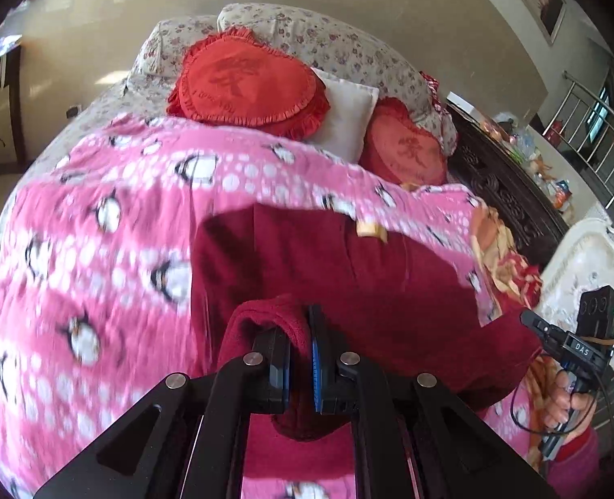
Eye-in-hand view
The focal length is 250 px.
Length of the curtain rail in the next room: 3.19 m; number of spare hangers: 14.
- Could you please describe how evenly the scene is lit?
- The lighting is uneven, with soft indoor light over most of the scene and a few brighter patches on the wall at the upper left.
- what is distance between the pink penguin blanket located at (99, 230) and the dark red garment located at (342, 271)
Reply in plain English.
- That's roughly 26.6 cm.
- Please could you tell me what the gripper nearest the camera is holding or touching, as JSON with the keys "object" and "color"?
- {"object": "fabric", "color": "dark red"}
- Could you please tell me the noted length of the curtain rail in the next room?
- The curtain rail in the next room is noted as 3.19 m long.
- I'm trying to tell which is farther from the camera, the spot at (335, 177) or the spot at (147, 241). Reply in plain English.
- The spot at (335, 177) sits farther back.
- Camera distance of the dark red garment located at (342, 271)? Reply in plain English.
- The dark red garment located at (342, 271) sits about 26.8 cm away.
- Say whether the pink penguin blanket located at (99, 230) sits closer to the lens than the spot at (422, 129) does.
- yes
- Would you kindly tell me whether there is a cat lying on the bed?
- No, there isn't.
